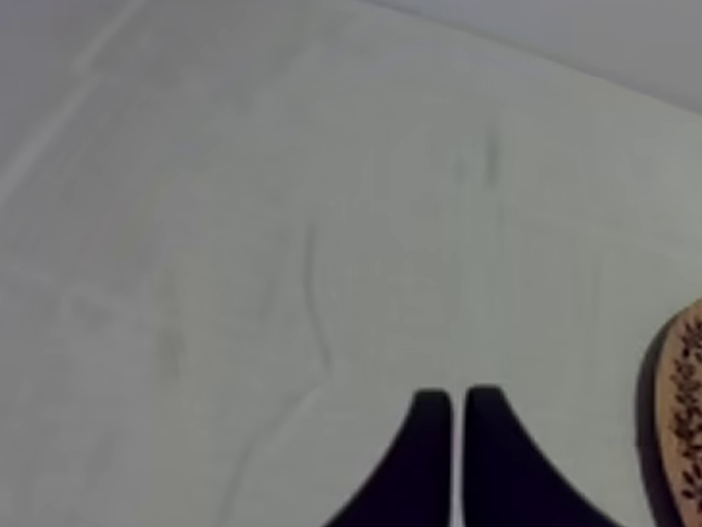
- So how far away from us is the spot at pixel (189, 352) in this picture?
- about 34.5 cm
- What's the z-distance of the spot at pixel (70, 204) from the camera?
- about 39.8 cm
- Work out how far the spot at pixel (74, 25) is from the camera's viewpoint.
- about 52.8 cm
